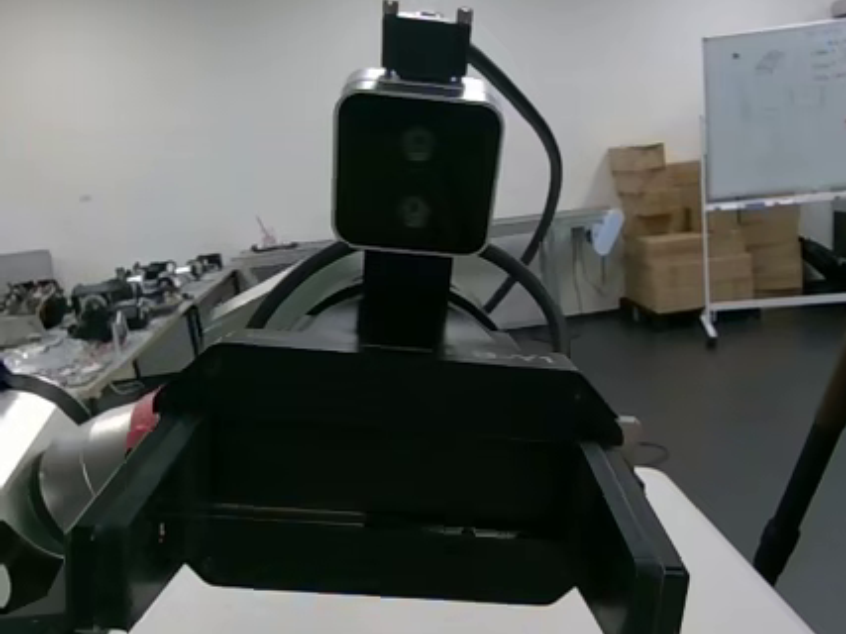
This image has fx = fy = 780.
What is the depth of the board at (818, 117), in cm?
427.1
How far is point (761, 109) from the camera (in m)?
4.340
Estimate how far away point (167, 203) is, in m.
4.688
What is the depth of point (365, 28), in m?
4.665
